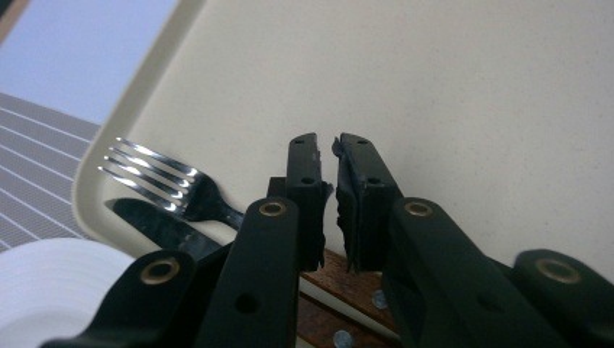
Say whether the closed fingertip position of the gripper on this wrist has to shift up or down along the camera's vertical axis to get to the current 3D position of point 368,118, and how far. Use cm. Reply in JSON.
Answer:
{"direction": "up", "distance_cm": 2.0}

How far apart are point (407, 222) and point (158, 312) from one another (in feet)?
0.17

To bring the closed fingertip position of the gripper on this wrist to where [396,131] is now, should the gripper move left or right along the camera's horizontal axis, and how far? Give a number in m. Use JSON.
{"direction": "right", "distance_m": 0.033}

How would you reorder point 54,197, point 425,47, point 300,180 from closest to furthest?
point 300,180 < point 425,47 < point 54,197

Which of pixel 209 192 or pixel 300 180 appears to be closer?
pixel 300 180

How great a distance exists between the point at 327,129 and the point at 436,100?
4.7 centimetres

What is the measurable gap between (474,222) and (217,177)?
11.2 centimetres

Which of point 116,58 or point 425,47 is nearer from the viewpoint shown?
point 425,47

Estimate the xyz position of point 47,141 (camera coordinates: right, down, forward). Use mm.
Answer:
(-177, -22, 212)

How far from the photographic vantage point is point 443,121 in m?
0.13

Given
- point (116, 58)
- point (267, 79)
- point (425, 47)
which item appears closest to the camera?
point (425, 47)

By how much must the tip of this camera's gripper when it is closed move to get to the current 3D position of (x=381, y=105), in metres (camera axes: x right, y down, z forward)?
(0.028, -0.026, 0.031)

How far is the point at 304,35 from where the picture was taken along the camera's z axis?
0.17 m

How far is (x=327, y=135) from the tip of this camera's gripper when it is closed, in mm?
36

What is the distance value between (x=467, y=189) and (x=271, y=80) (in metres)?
0.10

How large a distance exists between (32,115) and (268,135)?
0.652ft

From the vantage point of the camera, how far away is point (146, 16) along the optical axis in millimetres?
223

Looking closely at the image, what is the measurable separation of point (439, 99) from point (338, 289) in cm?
8.7

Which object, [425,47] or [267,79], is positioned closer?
[425,47]

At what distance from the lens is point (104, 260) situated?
117mm

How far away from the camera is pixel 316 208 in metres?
0.08

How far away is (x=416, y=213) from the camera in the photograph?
0.233 feet

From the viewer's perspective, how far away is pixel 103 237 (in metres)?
0.15

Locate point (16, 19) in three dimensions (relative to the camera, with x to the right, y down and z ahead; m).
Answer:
(-0.265, -0.141, 0.286)

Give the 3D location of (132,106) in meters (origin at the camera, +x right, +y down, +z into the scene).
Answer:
(-0.102, -0.039, 0.182)

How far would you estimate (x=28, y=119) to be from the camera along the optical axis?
228 mm

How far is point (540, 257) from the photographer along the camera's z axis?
6.1cm
